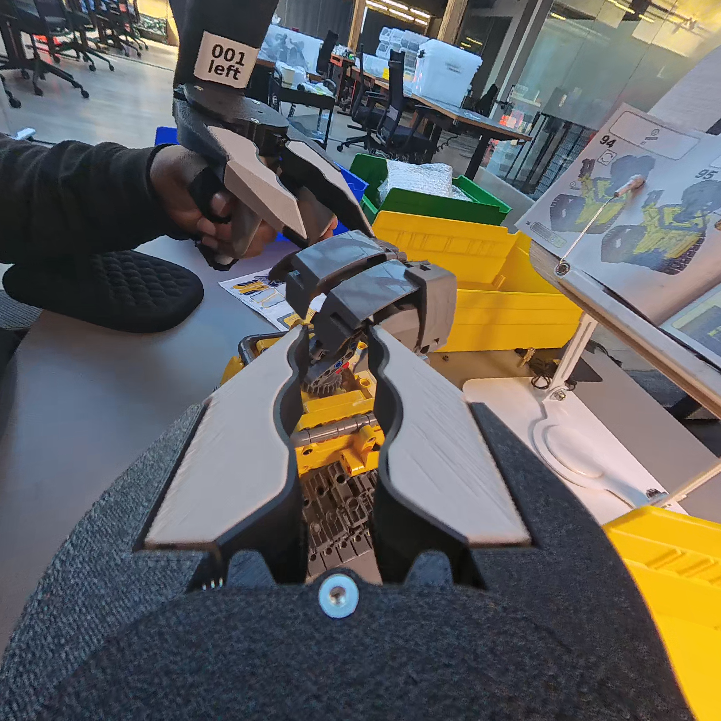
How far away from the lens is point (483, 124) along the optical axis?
294.3 cm

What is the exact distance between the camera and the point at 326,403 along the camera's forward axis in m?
0.176

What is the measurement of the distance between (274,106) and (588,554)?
2.800 m

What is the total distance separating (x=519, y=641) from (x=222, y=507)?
2.03 inches

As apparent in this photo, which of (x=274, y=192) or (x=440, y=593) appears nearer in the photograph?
(x=440, y=593)

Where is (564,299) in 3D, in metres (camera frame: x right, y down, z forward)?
(0.253, -0.076, 0.464)

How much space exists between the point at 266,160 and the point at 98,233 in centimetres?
17.9

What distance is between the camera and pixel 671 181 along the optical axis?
299 mm

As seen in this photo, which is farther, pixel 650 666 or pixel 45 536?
pixel 45 536

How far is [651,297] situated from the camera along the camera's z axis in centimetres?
27.3

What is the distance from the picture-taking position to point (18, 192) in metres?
0.291

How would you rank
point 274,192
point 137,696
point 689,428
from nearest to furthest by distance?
point 137,696
point 274,192
point 689,428

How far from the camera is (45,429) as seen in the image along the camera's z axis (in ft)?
0.841

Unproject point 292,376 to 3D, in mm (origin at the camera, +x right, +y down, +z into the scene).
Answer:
(-20, 5, 103)

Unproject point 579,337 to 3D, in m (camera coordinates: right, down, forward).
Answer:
(0.217, -0.022, 0.370)

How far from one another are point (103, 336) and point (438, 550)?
0.388 meters

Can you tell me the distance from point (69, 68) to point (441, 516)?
20.521 feet

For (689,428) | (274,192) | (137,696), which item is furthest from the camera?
(689,428)

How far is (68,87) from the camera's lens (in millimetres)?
3460

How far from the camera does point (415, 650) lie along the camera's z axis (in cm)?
4.6

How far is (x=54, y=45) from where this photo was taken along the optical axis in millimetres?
3817
